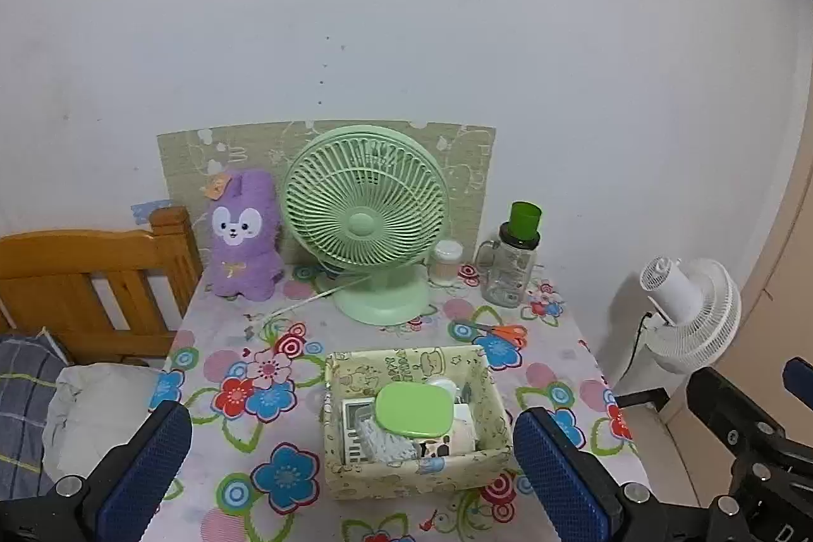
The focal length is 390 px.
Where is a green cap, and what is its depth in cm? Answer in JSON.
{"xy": [526, 214], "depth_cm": 55.5}
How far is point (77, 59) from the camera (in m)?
0.47
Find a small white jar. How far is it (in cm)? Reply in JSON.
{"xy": [445, 260], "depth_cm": 67.9}
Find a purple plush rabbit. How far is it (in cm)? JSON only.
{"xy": [244, 263], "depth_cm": 64.2}
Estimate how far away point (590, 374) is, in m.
0.54
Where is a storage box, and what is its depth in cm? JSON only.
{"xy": [357, 374], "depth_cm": 47.8}
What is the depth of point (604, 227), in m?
0.73
